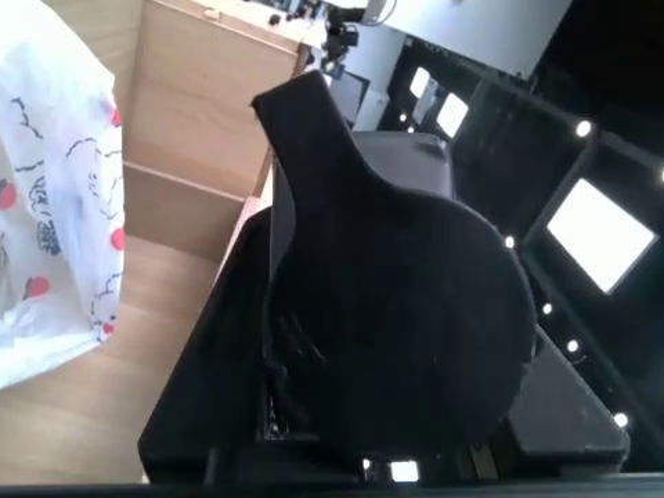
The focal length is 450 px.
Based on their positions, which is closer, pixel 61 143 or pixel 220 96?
pixel 61 143

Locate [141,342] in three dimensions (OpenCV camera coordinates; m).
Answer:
(-0.280, 0.138, 0.650)

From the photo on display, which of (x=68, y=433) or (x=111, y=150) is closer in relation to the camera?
(x=111, y=150)

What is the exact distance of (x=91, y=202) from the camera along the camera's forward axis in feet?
1.331

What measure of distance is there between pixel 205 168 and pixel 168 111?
0.115 m

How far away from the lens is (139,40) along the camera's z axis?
0.709 metres

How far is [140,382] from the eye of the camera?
0.599 m

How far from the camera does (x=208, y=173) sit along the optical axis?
2.672 ft

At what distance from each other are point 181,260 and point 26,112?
1.697ft

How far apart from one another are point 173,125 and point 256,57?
0.607ft

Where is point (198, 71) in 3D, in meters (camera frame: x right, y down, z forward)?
(-0.222, -0.295, 0.737)

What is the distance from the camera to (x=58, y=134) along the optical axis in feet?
1.181

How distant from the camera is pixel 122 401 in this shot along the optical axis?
564 mm

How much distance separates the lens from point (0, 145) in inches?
15.18

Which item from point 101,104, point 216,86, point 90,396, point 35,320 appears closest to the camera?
point 101,104

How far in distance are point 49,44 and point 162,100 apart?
19.23 inches

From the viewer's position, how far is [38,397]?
0.529 metres

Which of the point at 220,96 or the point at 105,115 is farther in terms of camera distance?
the point at 220,96

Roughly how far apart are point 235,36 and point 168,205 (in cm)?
31.5

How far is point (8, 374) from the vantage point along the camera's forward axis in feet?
1.256

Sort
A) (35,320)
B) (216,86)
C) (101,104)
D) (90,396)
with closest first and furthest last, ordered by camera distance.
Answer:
(101,104) < (35,320) < (90,396) < (216,86)

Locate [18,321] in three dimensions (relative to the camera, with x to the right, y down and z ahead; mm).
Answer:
(-315, 73, 435)

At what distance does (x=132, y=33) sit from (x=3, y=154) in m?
0.389
